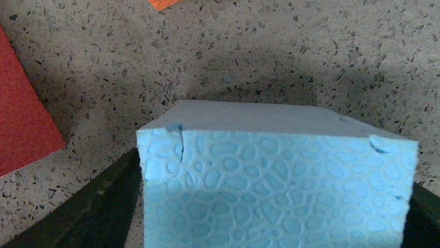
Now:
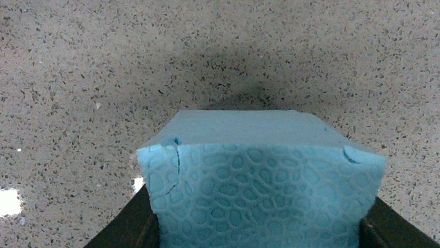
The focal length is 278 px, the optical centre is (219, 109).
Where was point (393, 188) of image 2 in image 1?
out of view
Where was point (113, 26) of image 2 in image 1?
out of view
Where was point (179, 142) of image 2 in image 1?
moved
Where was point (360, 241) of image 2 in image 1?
on the gripper
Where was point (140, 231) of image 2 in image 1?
on the gripper
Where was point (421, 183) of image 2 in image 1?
out of view
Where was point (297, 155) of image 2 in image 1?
moved
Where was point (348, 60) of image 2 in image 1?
out of view
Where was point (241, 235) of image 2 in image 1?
moved
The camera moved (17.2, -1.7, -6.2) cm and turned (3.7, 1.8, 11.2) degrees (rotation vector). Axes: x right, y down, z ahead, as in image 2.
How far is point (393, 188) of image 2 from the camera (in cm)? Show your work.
In image 1: out of view, so can't triangulate
Depth by eye ≈ 19.4 cm
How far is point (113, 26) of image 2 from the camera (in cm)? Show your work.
In image 1: out of view, so can't triangulate
Depth by eye ≈ 18.6 cm
